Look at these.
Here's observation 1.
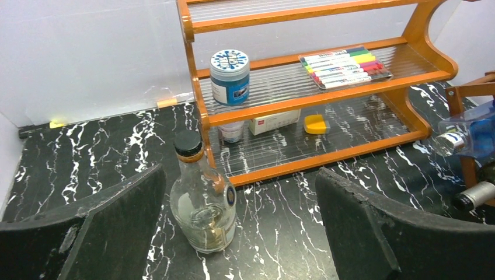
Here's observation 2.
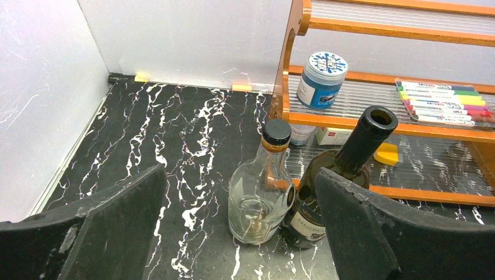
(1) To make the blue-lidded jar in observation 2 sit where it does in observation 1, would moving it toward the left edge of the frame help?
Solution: yes
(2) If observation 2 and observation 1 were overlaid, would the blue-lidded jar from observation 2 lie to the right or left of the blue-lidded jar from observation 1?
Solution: right
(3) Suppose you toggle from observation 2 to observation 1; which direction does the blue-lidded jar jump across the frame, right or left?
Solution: left
